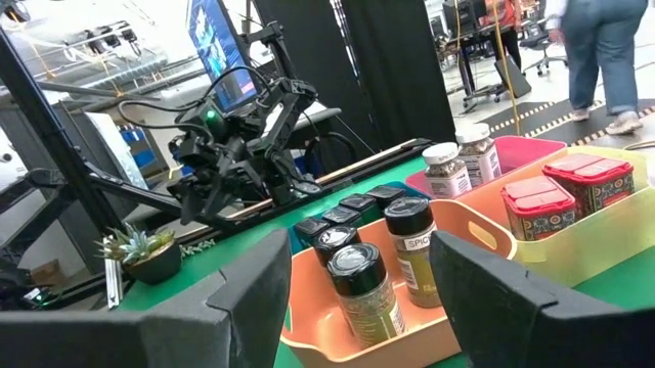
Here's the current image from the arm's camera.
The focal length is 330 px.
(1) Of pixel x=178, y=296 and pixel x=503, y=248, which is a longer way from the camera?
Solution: Pixel x=503, y=248.
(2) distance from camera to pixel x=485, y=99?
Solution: About 4.530 meters.
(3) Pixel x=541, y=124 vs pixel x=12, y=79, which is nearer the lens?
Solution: Pixel x=12, y=79.
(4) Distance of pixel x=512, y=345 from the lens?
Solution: About 0.065 meters.
